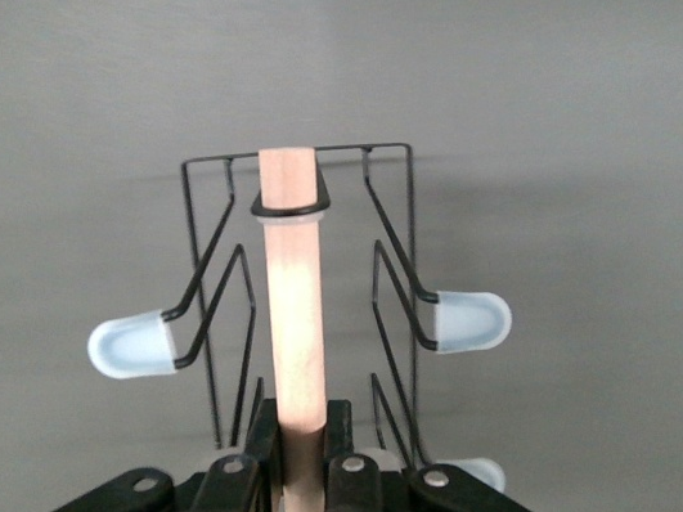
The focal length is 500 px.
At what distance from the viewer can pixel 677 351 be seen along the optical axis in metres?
0.46

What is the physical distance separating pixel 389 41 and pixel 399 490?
334 mm

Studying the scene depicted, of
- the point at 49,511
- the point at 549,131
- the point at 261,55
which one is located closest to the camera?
the point at 261,55

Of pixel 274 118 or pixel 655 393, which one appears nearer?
pixel 274 118

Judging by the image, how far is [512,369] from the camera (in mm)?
456

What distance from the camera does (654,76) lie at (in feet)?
1.28

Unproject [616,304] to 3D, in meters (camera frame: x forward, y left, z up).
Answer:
(0.443, -0.246, -0.043)

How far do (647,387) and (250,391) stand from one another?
37.4cm

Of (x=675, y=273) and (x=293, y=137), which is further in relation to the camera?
(x=675, y=273)

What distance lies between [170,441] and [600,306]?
16.12 inches

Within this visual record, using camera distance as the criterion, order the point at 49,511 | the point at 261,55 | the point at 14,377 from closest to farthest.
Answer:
the point at 261,55
the point at 14,377
the point at 49,511

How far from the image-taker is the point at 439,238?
0.42 metres

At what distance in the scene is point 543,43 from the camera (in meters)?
0.38

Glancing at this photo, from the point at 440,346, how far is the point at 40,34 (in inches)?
14.41

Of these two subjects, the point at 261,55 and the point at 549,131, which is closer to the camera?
the point at 261,55

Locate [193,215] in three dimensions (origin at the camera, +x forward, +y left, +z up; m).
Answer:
(0.399, 0.119, 0.032)

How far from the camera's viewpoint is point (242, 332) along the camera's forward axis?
0.43 meters

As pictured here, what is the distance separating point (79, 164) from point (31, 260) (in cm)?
9.2

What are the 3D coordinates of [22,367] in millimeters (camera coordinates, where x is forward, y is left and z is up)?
(426, 277, -97)

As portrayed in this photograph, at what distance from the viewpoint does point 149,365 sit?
158 millimetres

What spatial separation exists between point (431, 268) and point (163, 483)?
0.34 m

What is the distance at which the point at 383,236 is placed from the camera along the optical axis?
16.28 inches

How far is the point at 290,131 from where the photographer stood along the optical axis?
1.264ft
